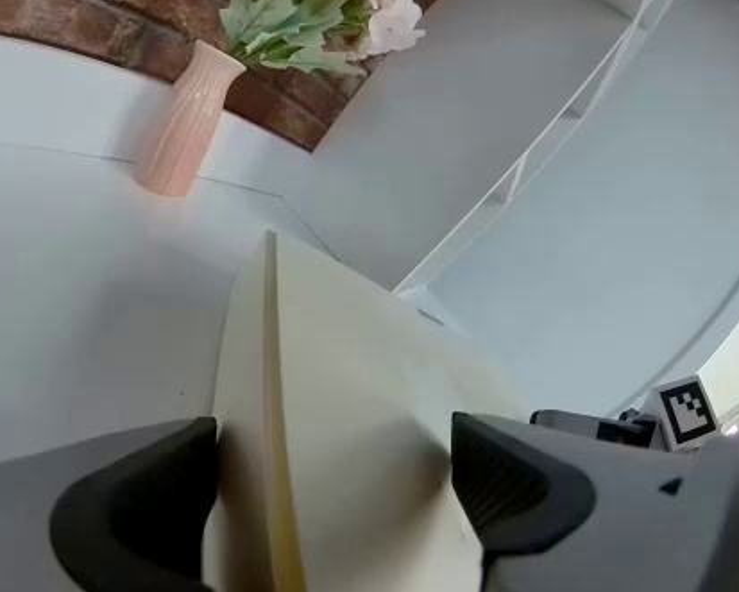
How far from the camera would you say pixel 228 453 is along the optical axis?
7.5 centimetres

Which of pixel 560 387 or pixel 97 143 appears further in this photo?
pixel 560 387

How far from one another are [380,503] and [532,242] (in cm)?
82.9

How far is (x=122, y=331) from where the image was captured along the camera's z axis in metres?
0.110

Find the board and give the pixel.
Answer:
(365, 358)

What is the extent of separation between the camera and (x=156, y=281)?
0.475ft

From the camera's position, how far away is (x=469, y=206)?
29.1 centimetres

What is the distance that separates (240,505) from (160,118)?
263mm

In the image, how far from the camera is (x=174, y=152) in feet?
0.556

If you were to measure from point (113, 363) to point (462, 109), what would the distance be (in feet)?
1.287

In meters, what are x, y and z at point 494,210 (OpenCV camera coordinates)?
(0.255, -0.170, 0.513)

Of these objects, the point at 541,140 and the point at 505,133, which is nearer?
the point at 505,133

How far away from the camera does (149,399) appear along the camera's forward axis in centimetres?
10.3

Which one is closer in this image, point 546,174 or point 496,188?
point 496,188

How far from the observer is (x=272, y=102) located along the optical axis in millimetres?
330

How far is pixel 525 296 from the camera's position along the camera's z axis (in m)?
0.743

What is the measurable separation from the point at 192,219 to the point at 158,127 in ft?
0.281

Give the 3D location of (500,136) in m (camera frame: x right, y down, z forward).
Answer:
(0.151, -0.176, 0.266)
